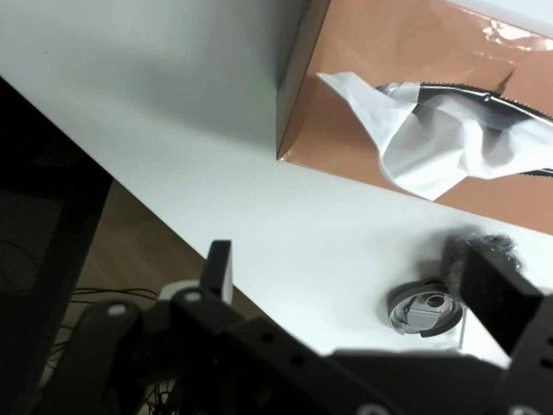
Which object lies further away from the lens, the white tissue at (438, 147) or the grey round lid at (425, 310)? The grey round lid, I'd say.
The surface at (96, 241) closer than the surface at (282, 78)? No.
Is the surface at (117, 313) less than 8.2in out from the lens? Yes.
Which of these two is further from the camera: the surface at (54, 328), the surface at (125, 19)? The surface at (54, 328) is further.
